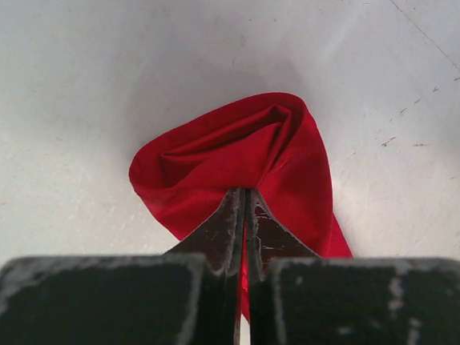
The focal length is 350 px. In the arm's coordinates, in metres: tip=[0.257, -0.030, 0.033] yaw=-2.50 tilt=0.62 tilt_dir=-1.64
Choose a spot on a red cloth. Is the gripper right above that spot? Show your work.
Red cloth: at (249, 145)
Spot straight below the gripper: (224, 170)
Gap right in the image ≈ 0.003 m
Gap up in the image ≈ 0.022 m
Image right, in the arm's axes = (cos(yaw), sin(yaw)) = (cos(-2.50), sin(-2.50)) = (-0.801, -0.598)
Image up, in the arm's axes = (-sin(yaw), cos(yaw)) = (0.598, -0.801)
Move = gap right × image right + gap up × image up = 0.003 × (-0.801, -0.598) + 0.022 × (0.598, -0.801) = (0.011, -0.019) m
Goal = tip + move = (0.257, -0.030) + (0.011, -0.019) = (0.268, -0.049) m
Distance to move = √(0.011² + (-0.019)²) = 0.022 m
Lined up (within 0.02 m)? 0.022 ≥ 0.02, so no
